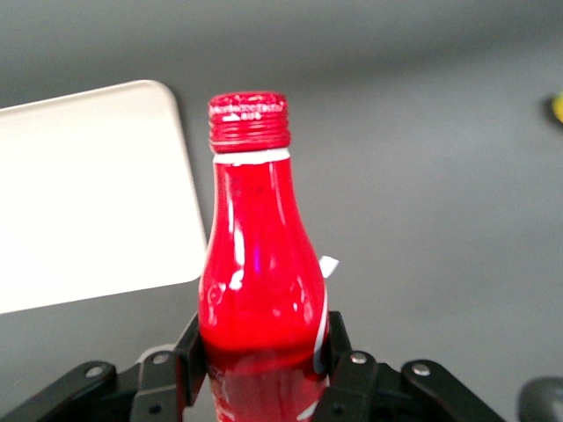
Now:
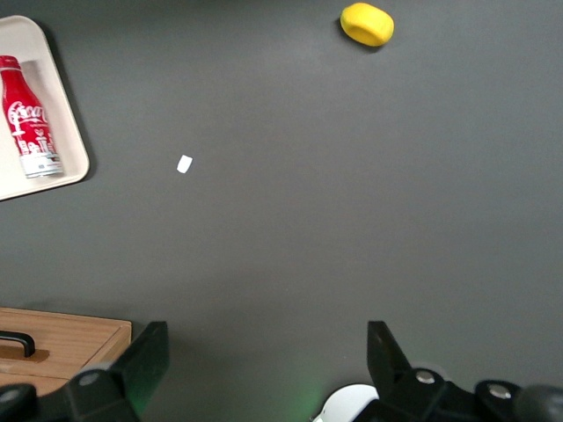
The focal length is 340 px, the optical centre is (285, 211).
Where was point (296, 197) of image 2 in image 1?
[470, 319]
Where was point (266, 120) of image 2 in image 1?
[446, 220]
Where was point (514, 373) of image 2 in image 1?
out of view
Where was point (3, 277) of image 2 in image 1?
hidden
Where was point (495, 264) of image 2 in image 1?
out of view
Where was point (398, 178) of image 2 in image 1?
out of view
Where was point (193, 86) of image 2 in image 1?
[356, 173]
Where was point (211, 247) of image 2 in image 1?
hidden
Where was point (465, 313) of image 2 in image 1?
out of view
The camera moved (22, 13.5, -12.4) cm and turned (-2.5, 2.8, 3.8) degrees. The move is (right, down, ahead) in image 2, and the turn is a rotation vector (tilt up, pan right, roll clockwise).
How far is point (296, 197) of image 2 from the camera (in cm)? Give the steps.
In image 1: (470, 319)
Lens distortion: small
Corrected for the turn = (470, 319) rotated by (2.5, -2.8, -3.8) degrees = (453, 289)
Parallax in x = 453 - 296 = 157 px
Pixels from centre = 453 - 285 = 168 px
Depth = (focal length * move right - pixels from centre * move ahead) / parallax = (340 * 22 - 168 * (-12.4)) / 157 = (7480 - (-2083.2)) / 157 = 9563.2 / 157 = 60.9 cm
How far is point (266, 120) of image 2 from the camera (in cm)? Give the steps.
In image 1: (446, 220)
Lens distortion: small
Corrected for the turn = (446, 220) rotated by (2.5, -2.8, -3.8) degrees = (426, 195)
Parallax in x = 426 - 266 = 160 px
Pixels from centre = 426 - 285 = 141 px
Depth = (focal length * move right - pixels from centre * move ahead) / parallax = (340 * 22 - 141 * (-12.4)) / 160 = (7480 - (-1748.4)) / 160 = 9228.4 / 160 = 57.7 cm
